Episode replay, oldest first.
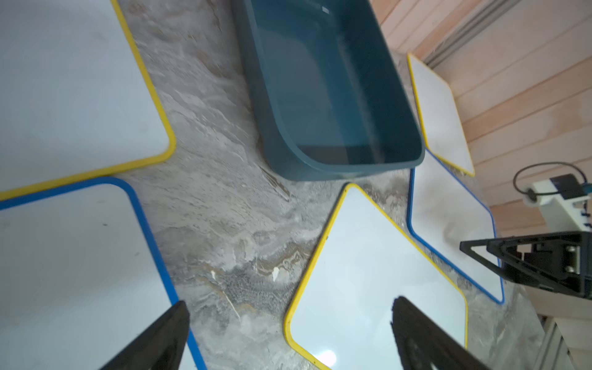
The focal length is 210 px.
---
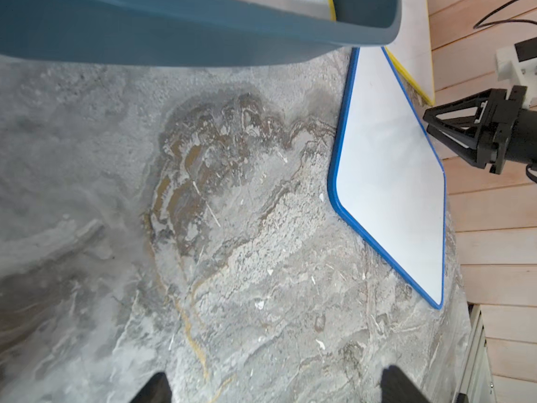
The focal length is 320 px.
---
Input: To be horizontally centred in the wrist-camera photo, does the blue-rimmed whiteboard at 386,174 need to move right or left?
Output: left
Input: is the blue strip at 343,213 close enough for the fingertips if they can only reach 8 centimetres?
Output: No
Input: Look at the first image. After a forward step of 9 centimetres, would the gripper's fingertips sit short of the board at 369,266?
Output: Yes
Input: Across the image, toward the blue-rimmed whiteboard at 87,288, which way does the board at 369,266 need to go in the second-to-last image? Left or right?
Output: left
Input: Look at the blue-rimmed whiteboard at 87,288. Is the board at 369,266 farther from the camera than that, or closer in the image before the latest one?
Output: farther
